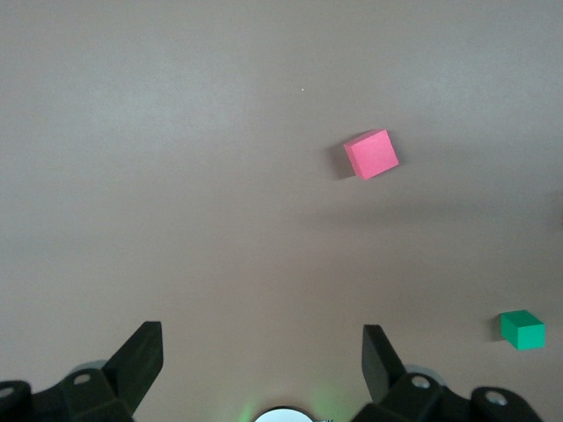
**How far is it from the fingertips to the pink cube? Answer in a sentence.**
Distance from the claw tips to the pink cube is estimated at 16.6 inches.

